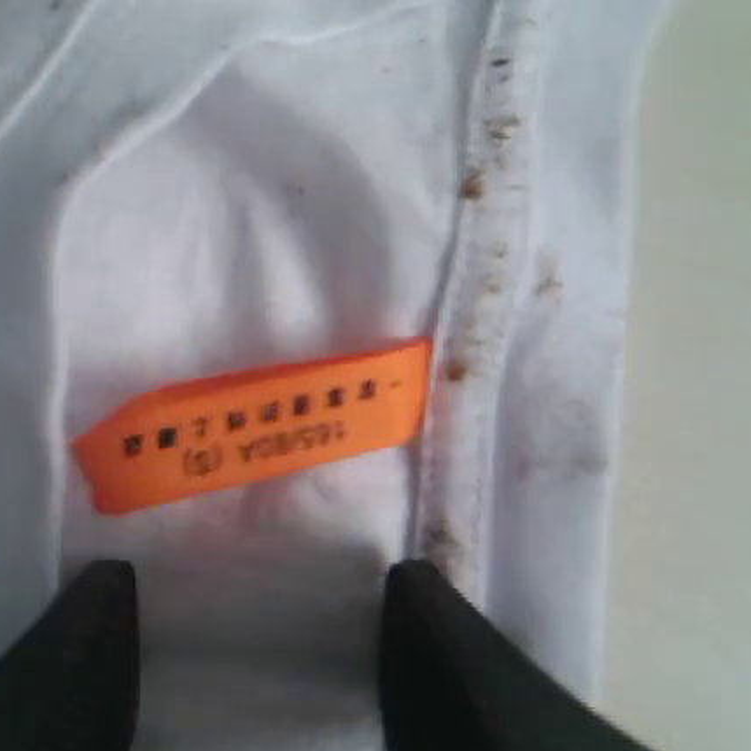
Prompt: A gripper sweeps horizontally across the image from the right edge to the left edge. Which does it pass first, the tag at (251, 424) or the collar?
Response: The collar.

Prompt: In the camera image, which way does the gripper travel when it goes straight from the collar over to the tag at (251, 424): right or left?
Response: Left.

